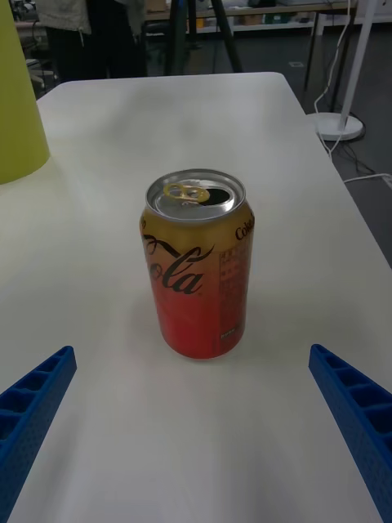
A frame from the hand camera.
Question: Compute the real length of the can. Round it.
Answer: 5 inches

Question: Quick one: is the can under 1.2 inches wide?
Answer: no

